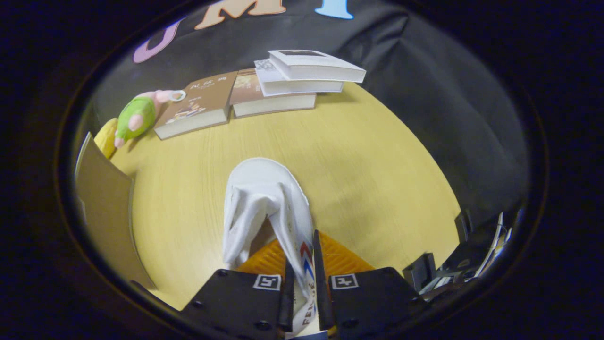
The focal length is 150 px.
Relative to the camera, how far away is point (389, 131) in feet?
0.963

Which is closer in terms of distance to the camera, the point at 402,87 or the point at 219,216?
the point at 219,216

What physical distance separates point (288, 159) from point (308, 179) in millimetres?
47

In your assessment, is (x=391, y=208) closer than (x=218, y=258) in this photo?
No

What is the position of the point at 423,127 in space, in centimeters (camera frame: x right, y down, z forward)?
(59.7, -28.5, 58.2)

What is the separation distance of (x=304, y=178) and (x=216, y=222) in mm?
137

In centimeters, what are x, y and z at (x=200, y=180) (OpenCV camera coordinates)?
(-15.6, 0.8, 19.2)

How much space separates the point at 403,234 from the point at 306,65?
0.355 m

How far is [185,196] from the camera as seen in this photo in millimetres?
176

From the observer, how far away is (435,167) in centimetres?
25.0

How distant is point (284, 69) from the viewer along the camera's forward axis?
23.3 centimetres

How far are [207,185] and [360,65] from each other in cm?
86.1

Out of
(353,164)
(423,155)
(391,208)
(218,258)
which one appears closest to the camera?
(218,258)

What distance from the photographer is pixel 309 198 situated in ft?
0.642

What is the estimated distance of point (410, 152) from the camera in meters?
0.264

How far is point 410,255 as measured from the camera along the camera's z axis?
0.158 meters

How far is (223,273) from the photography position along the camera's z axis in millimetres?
64

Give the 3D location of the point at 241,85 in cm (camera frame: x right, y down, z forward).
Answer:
(-15.1, -24.3, 28.1)

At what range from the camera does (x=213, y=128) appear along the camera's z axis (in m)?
0.247

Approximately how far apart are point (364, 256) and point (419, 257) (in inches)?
3.94

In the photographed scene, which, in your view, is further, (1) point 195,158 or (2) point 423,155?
(2) point 423,155

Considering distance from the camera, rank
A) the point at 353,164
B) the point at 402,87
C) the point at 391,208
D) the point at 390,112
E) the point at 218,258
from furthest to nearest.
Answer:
the point at 402,87 → the point at 390,112 → the point at 353,164 → the point at 391,208 → the point at 218,258

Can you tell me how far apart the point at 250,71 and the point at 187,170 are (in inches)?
15.54
